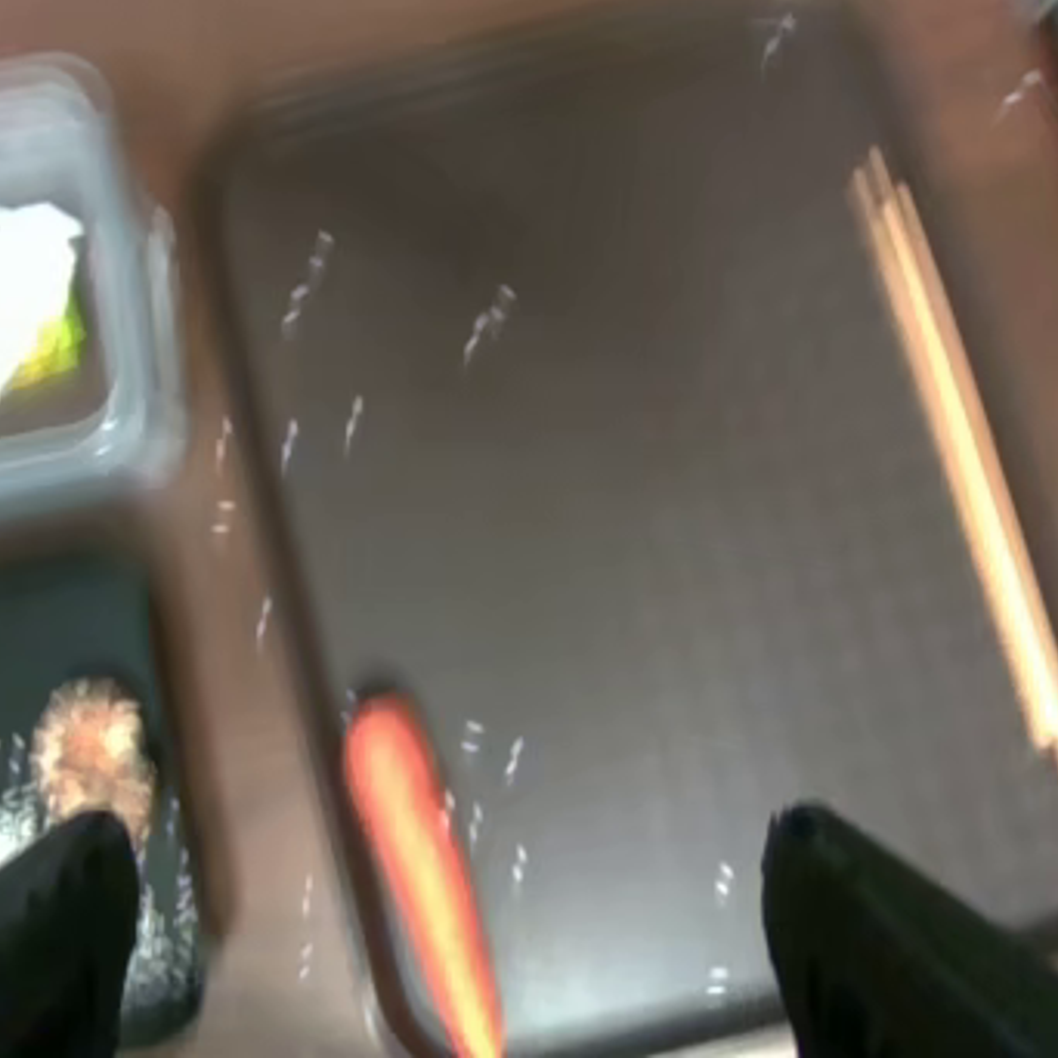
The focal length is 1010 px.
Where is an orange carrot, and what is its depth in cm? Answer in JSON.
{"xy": [388, 759], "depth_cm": 36.6}
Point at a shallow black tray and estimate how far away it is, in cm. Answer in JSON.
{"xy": [620, 546], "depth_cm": 39.6}
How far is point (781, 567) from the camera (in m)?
0.39
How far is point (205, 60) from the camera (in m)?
0.43
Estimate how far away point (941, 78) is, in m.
0.42
